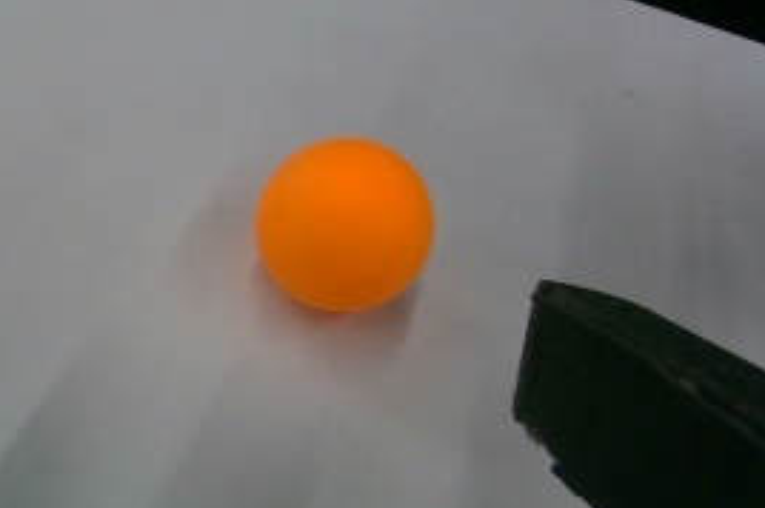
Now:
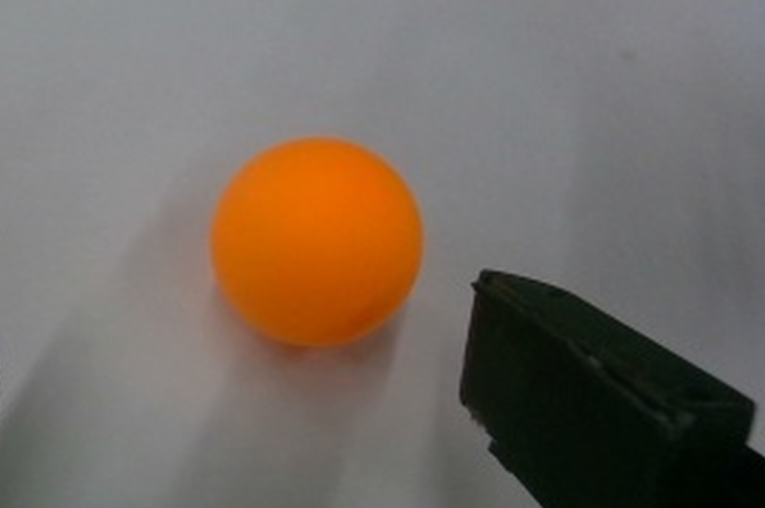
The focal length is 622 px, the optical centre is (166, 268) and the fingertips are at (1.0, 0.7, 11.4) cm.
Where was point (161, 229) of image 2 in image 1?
[209, 222]
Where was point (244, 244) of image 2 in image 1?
[285, 221]
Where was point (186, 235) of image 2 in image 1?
[231, 227]
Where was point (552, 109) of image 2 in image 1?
[556, 135]
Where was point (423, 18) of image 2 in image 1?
[442, 54]
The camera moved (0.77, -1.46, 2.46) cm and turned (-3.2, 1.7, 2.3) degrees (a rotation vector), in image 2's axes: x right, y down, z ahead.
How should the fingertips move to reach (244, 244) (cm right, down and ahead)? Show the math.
Same point in image 1: (285, 221)
Lens distortion: small
Without the rotation = (285, 221) rotated by (3.2, -1.7, -2.3) degrees = (264, 182)
Parallax in y = 182 - 244 = -62 px
Pixels from centre = 182 - 268 = -86 px
Depth = (focal length × move down - pixels from centre × move ahead) / parallax = (622 × (-1.46) - (-86) × 2.46) / (-62) = (-908.12 - (-211.56)) / (-62) = -696.56 / (-62) = 11.2 cm
Right of the camera = (x - centre x) × depth / focal length = (244 - 166) × 11.2 / 622 = 1.4 cm
Down from the camera = (y - centre y) × depth / focal length = (244 - 268) × 11.2 / 622 = -0.4 cm
From the fingertips = (right, down, depth) - fingertips = (1.4, -0.4, 11.2) - (1.0, 0.7, 11.4) = (0.4, -1.1, -0.2) cm
Would closing now pinch that exact spot? maybe
